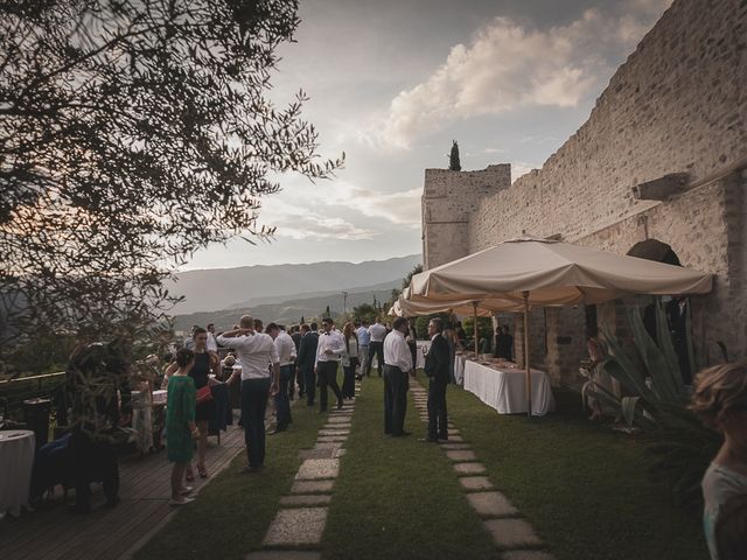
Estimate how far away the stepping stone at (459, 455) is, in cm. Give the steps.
Edges: (446, 456), (475, 455)
Actual size ≈ 35.7 cm
Size in the image = sqrt((475 - 446)^2 + (456 - 455)^2) = 29 px
Focal length ≈ 470 px
Depth = focal length * actual size / size in the image = 470 * 35.7 / 29 = 578.6 cm
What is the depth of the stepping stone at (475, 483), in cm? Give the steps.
Edges: (461, 484), (491, 483)
Actual size ≈ 30.9 cm
Size in the image = sqrt((491 - 461)^2 + (484 - 483)^2) = 30 px
Depth = focal length * actual size / size in the image = 470 * 30.9 / 30 = 484.1 cm
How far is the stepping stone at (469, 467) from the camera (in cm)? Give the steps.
Edges: (453, 468), (485, 468)
Actual size ≈ 35.5 cm
Size in the image = 485 - 453 = 32 px
Depth = focal length * actual size / size in the image = 470 * 35.5 / 32 = 521.4 cm
